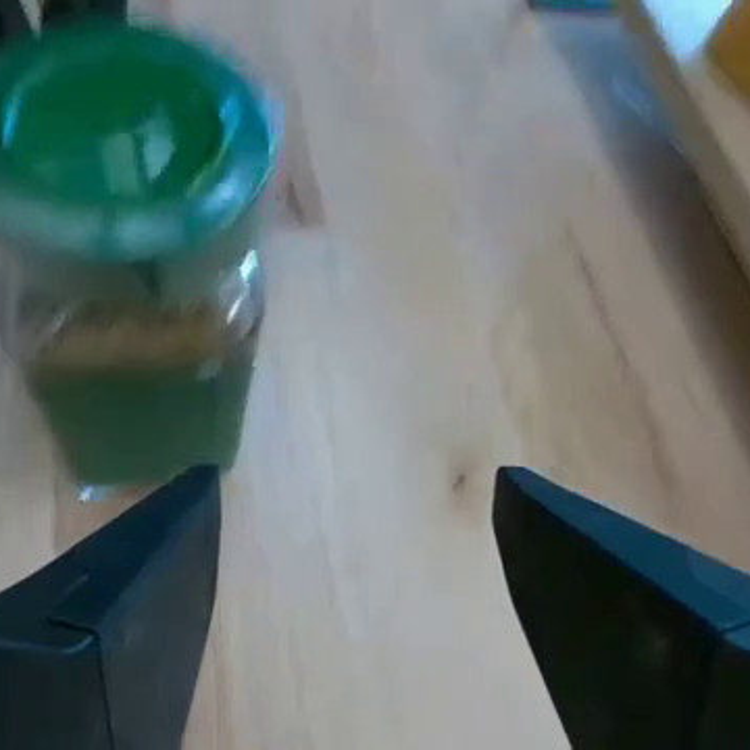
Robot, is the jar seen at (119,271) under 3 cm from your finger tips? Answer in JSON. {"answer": false}
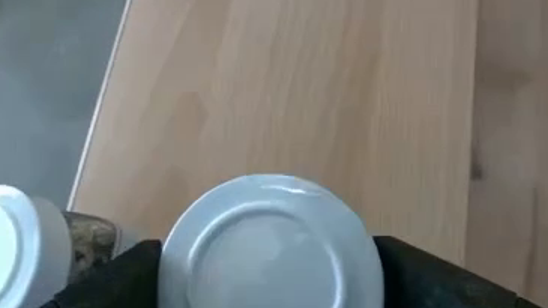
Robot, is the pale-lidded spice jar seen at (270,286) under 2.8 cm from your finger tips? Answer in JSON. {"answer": true}
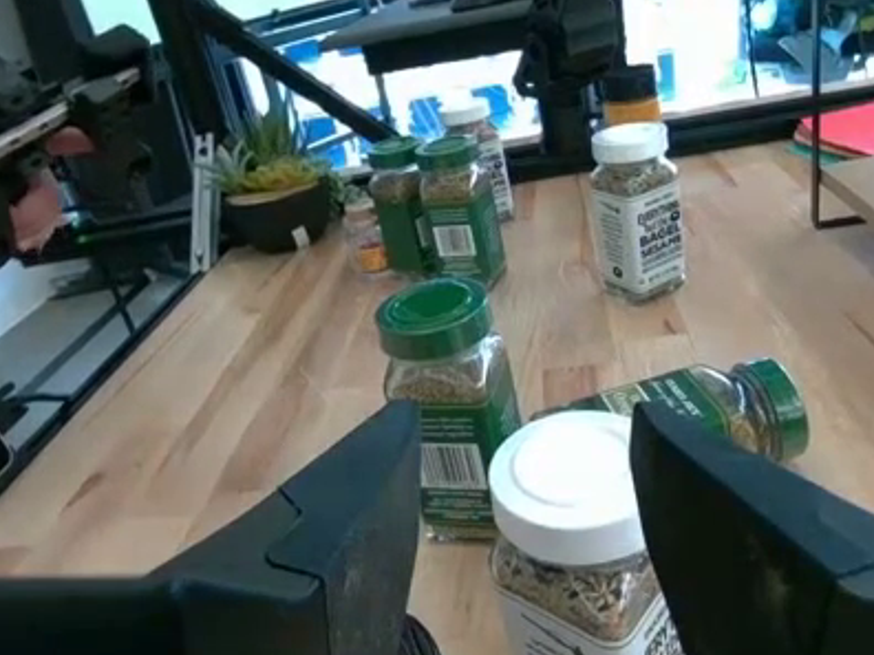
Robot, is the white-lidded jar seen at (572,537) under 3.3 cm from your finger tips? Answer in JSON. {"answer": false}
